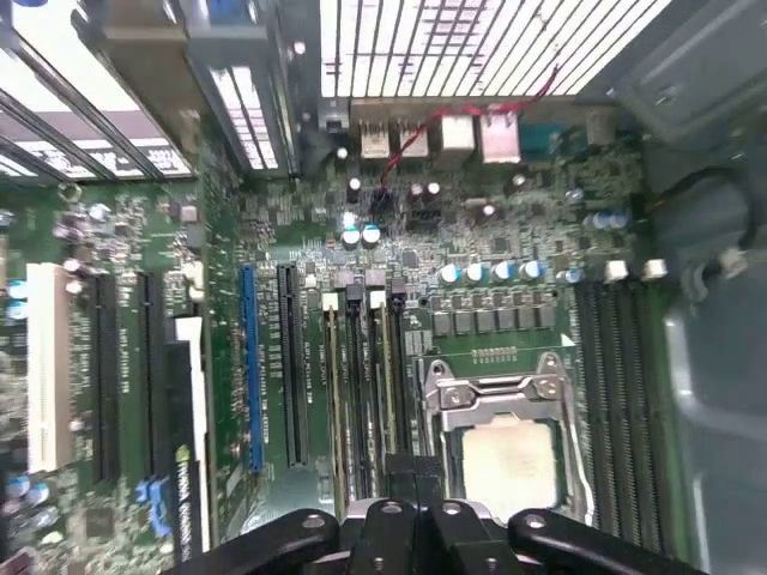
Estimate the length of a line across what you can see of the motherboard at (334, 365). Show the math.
Real size: about 16.2 cm
Endpoints: (326, 164), (340, 516)
Size in the image = sqrt((340 - 326)^2 + (516 - 164)^2) = 352 px
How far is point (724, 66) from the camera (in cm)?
15.6
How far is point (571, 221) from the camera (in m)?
0.240
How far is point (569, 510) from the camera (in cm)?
22.0
